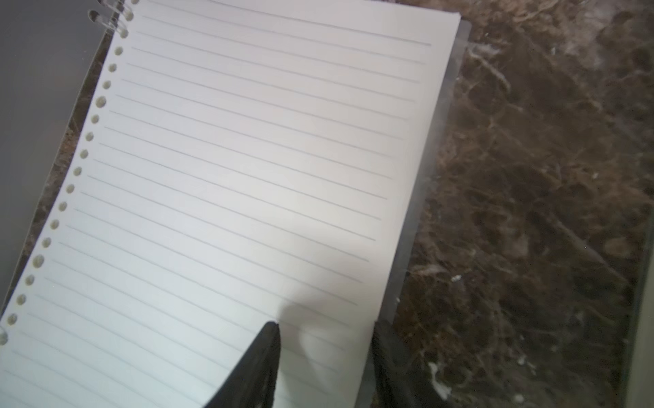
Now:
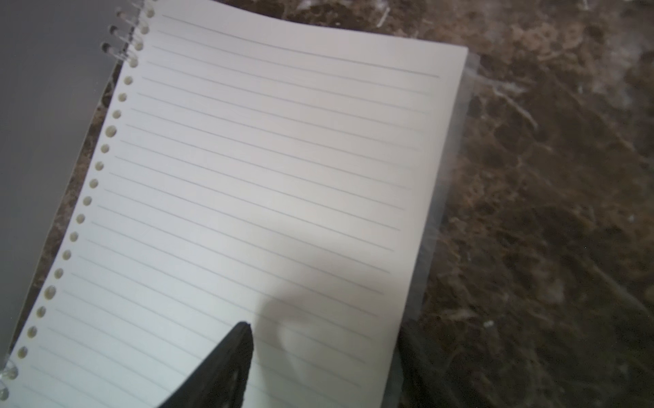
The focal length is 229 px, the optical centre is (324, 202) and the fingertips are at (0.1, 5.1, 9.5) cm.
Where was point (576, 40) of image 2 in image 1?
[552, 1]
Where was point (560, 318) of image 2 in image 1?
[524, 271]
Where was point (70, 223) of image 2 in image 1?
[52, 210]
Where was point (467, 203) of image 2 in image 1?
[440, 163]
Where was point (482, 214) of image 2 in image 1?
[454, 174]
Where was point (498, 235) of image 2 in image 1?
[468, 193]
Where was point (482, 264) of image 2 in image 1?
[451, 222]
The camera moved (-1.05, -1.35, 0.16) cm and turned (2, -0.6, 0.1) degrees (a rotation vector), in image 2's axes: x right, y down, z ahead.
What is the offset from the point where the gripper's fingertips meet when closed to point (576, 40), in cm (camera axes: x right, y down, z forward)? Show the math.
Same point in image 1: (552, 1)
Lens distortion: small
With the camera's turn undone = (552, 1) rotated by (-2, 0.6, -0.1) degrees = (550, 12)
Disparity in y = 12 - 40 = -28 px
Pixels from centre = 12 - 202 = -190 px
Depth = (focal length · move down - pixels from centre · move ahead) / disparity = (229 · (-1.35) - (-190) · 0.16) / (-28) = (-309.15 - (-30.4)) / (-28) = -278.75 / (-28) = 10.0 cm
Right of the camera ≈ 11.0 cm
Down from the camera ≈ -6.6 cm
Offset = (right, down, depth) - fingertips = (11.0, -6.6, 10.0) - (0.1, 5.1, 9.5) = (10.9, -11.7, 0.5) cm
Between the fingers? no
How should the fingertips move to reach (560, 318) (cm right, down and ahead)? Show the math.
Same point in image 1: (524, 271)
Lens distortion: small
With the camera's turn undone = (524, 271) rotated by (-2, 0.6, -0.1) degrees = (531, 280)
Disparity in y = 280 - 318 = -38 px
Pixels from centre = 280 - 202 = 78 px
Depth = (focal length · move down - pixels from centre · move ahead) / disparity = (229 · (-1.35) - 78 · 0.16) / (-38) = (-309.15 - 12.48) / (-38) = -321.63 / (-38) = 8.5 cm
Right of the camera ≈ 8.8 cm
Down from the camera ≈ 4.0 cm
Offset = (right, down, depth) - fingertips = (8.8, 4.0, 8.5) - (0.1, 5.1, 9.5) = (8.7, -1.1, -1.0) cm
Between the fingers? no
